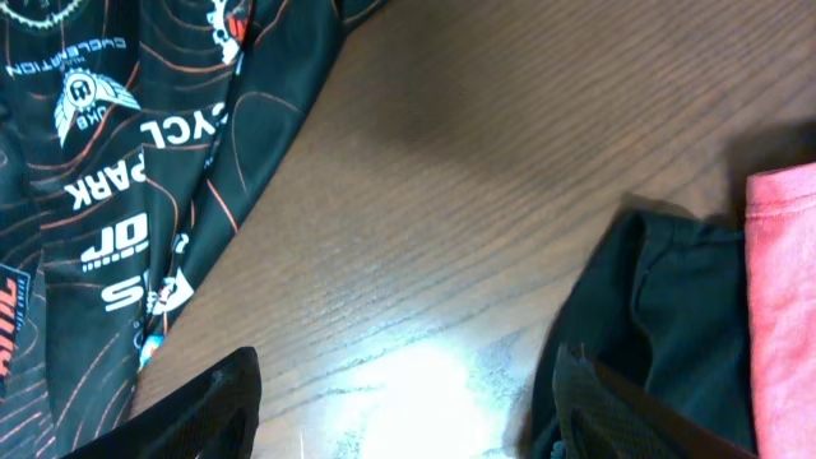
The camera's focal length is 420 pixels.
Is the coral-red garment at pixel (x=780, y=222) to the left or right of the black fabric at pixel (x=653, y=316) in the image?
right
Down or up in the picture: which way must the black fabric at pixel (x=653, y=316) go to end up at the coral-red garment at pixel (x=780, y=222)?
up
Is 60 millimeters forward too far, in the sense that the gripper's fingertips would go past the black fabric at pixel (x=653, y=316)? Return a boolean.
False
